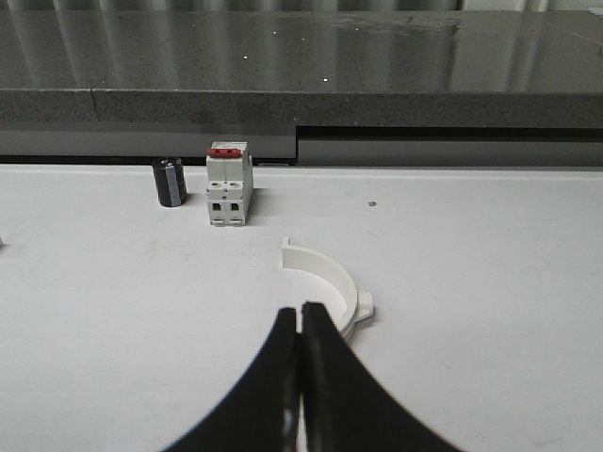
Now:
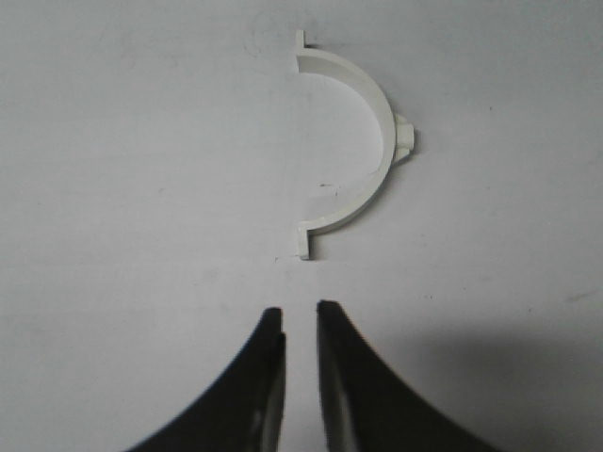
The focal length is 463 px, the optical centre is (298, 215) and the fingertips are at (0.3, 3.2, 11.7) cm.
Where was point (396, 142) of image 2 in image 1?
[358, 303]
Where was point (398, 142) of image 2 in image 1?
[359, 303]
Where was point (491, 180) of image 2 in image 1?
[441, 344]
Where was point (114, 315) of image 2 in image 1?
[63, 438]
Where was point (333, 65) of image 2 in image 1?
[311, 256]
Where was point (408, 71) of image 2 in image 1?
[368, 272]
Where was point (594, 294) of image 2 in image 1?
[559, 440]
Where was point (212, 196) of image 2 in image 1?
[192, 342]
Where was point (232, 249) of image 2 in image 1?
[199, 384]
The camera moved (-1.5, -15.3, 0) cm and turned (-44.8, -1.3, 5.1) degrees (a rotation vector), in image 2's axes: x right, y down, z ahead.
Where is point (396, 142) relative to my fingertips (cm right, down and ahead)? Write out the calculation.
In image 1: (358, 303)
Lens distortion: small
With the camera's turn undone = (358, 303) rotated by (44.8, 1.3, -5.1) degrees = (372, -106)
Shift in y = -106 - 142 = -248 px
Pixels from centre = -106 - 215 = -321 px
Depth = (focal length × move down - pixels from centre × move ahead) / shift = (463 × (-15.3) - (-321) × 0) / (-248) = (-7083.9 - 0) / (-248) = -7083.9 / (-248) = 28.6 cm
Right of the camera = (x - centre x) × depth / focal length = (396 - 298) × 28.6 / 463 = 6.1 cm
Down from the camera = (y - centre y) × depth / focal length = (142 - 215) × 28.6 / 463 = -4.5 cm
From the fingertips = (right, down, depth) - fingertips = (6.1, -4.5, 28.6) - (0.3, 3.2, 11.7) = (5.8, -7.7, 16.9) cm
Between the fingers? no
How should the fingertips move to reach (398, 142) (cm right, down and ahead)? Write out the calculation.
In image 1: (359, 303)
Lens distortion: small
With the camera's turn undone = (359, 303) rotated by (44.8, 1.3, -5.1) degrees = (373, -106)
Shift in y = -106 - 142 = -248 px
Pixels from centre = -106 - 215 = -321 px
Depth = (focal length × move down - pixels from centre × move ahead) / shift = (463 × (-15.3) - (-321) × 0) / (-248) = (-7083.9 - 0) / (-248) = -7083.9 / (-248) = 28.6 cm
Right of the camera = (x - centre x) × depth / focal length = (398 - 298) × 28.6 / 463 = 6.2 cm
Down from the camera = (y - centre y) × depth / focal length = (142 - 215) × 28.6 / 463 = -4.5 cm
From the fingertips = (right, down, depth) - fingertips = (6.2, -4.5, 28.6) - (0.3, 3.2, 11.7) = (5.9, -7.7, 16.9) cm
Between the fingers? no
